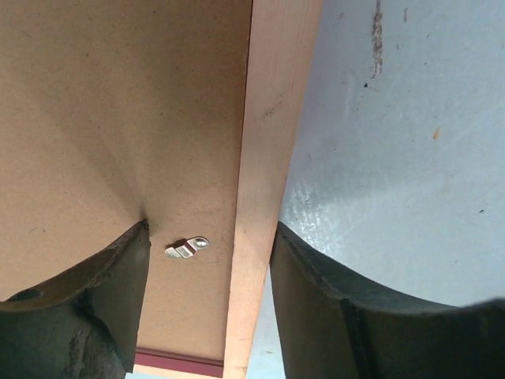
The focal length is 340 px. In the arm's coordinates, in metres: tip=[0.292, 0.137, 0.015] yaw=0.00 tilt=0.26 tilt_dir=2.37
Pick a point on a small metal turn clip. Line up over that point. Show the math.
Small metal turn clip: pixel (186, 247)
Where the gripper would land: (209, 224)
Offset right in the picture ≈ -0.010 m
Offset up in the picture ≈ -0.018 m
Picture right, in the arm's axes = (cos(yaw), sin(yaw)) = (cos(0.00), sin(0.00)) = (1.000, 0.000)
Picture up, in the arm's axes = (-sin(yaw), cos(yaw)) = (0.000, 1.000)
Move = offset right × picture right + offset up × picture up = -0.010 × (1.000, 0.000) + (-0.018) × (0.000, 1.000) = (-0.010, -0.018) m
New position = tip + move = (0.292, 0.137) + (-0.010, -0.018) = (0.282, 0.119) m
Length of the move = √((-0.010)² + (-0.018)²) = 0.021 m
Already lined up (within 0.02 m)? 0.021 ≥ 0.02, so no
